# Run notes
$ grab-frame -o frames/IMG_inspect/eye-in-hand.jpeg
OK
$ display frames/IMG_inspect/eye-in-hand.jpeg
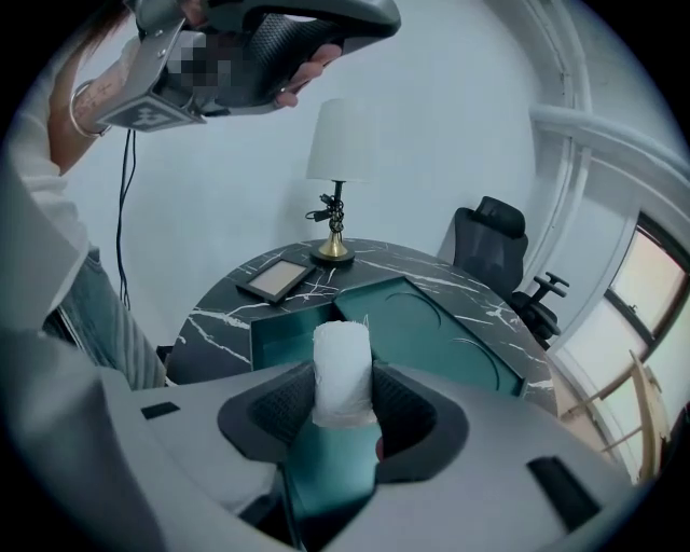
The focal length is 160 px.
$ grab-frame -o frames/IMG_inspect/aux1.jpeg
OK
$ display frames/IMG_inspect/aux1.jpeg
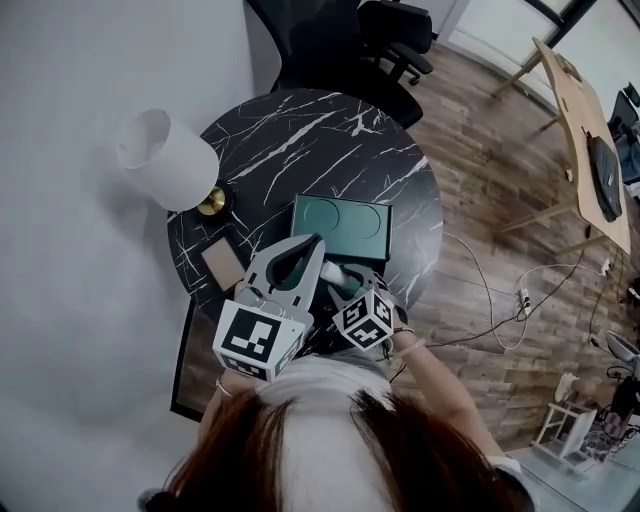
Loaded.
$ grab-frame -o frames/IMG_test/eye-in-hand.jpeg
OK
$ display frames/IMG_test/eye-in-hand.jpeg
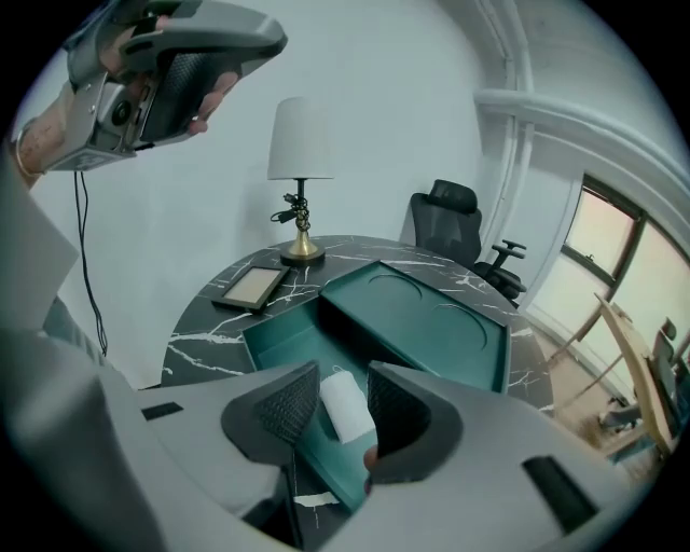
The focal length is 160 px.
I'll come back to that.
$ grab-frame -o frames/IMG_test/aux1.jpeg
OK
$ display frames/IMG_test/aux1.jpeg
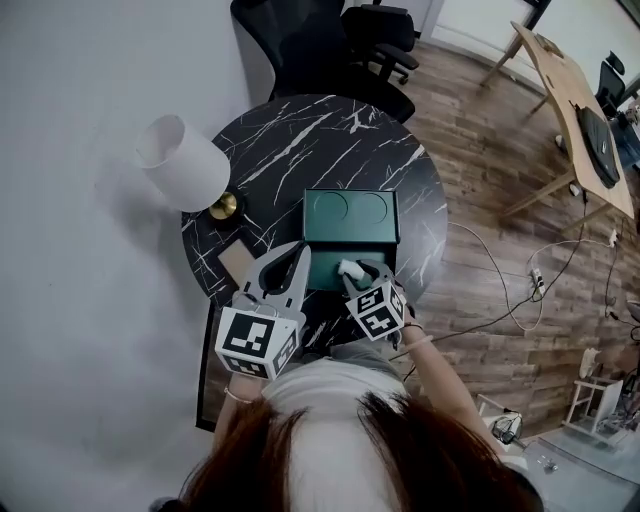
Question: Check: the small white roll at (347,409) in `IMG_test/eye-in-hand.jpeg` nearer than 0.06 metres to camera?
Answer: no

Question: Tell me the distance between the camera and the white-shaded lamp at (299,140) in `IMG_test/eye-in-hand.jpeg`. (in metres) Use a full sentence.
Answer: The white-shaded lamp at (299,140) in `IMG_test/eye-in-hand.jpeg` sits 0.250 metres from the camera.

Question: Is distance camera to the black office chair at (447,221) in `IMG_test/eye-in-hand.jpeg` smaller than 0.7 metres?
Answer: no

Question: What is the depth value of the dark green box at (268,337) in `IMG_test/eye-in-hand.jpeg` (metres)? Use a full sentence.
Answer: The z-distance from the camera to the dark green box at (268,337) in `IMG_test/eye-in-hand.jpeg` is 0.194 metres.

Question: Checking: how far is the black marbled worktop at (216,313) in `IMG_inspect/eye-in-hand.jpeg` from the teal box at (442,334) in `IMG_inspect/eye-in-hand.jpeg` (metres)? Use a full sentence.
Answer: The distance of the black marbled worktop at (216,313) in `IMG_inspect/eye-in-hand.jpeg` from the teal box at (442,334) in `IMG_inspect/eye-in-hand.jpeg` is about 0.367 metres.

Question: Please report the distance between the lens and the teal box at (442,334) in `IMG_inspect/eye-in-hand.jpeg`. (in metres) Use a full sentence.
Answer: The distance from the camera to the teal box at (442,334) in `IMG_inspect/eye-in-hand.jpeg` is 0.184 metres.

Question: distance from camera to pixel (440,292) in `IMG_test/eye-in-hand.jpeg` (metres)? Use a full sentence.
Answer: Pixel (440,292) in `IMG_test/eye-in-hand.jpeg` sits 0.232 metres from the camera.

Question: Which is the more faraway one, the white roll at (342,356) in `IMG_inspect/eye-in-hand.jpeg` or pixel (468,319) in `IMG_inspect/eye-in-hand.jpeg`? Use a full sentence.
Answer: Between the white roll at (342,356) in `IMG_inspect/eye-in-hand.jpeg` and pixel (468,319) in `IMG_inspect/eye-in-hand.jpeg`, the object deeper in the scene is pixel (468,319) in `IMG_inspect/eye-in-hand.jpeg`.

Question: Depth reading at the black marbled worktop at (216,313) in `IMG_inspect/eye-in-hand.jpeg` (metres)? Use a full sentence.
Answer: The black marbled worktop at (216,313) in `IMG_inspect/eye-in-hand.jpeg` has a depth from the camera of 0.244 metres.

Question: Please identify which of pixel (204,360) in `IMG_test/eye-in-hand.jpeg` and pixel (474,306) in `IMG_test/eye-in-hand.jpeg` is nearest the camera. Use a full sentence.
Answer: For pixel (204,360) in `IMG_test/eye-in-hand.jpeg` versus pixel (474,306) in `IMG_test/eye-in-hand.jpeg`, closer to the camera is pixel (204,360) in `IMG_test/eye-in-hand.jpeg`.

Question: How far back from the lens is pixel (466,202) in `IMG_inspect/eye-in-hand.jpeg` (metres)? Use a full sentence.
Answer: Pixel (466,202) in `IMG_inspect/eye-in-hand.jpeg` has a depth from the camera of 0.837 metres.

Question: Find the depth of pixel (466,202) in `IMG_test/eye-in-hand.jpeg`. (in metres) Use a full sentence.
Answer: The distance from the camera to pixel (466,202) in `IMG_test/eye-in-hand.jpeg` comes out to 0.893 metres.

